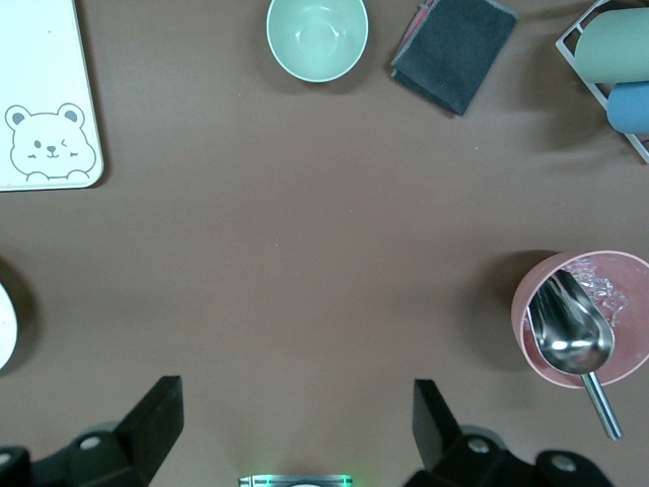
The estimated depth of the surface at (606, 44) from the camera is 44 cm.
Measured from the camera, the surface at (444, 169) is 55 cm away.
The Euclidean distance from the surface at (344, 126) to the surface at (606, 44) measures 32 cm.
